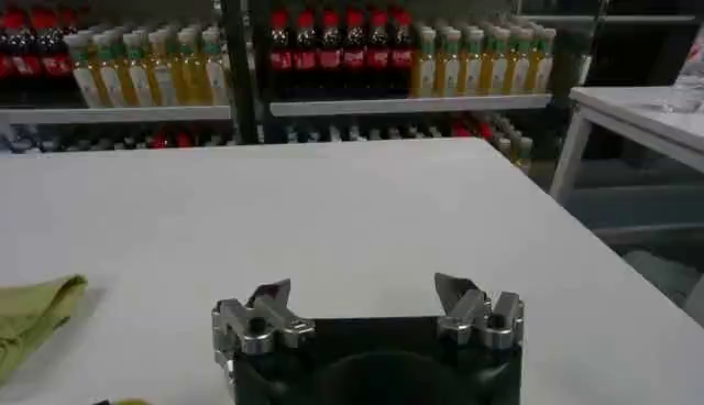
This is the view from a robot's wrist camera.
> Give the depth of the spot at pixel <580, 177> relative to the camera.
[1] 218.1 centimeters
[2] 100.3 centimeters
1
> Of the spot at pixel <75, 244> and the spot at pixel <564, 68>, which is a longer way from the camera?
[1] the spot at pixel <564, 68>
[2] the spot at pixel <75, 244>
1
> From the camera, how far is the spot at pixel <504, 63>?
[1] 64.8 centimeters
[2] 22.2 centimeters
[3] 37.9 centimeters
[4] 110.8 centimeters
4
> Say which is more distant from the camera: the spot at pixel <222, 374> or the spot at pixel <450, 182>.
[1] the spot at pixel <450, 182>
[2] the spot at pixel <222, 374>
1
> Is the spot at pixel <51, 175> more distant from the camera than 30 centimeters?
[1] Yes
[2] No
1
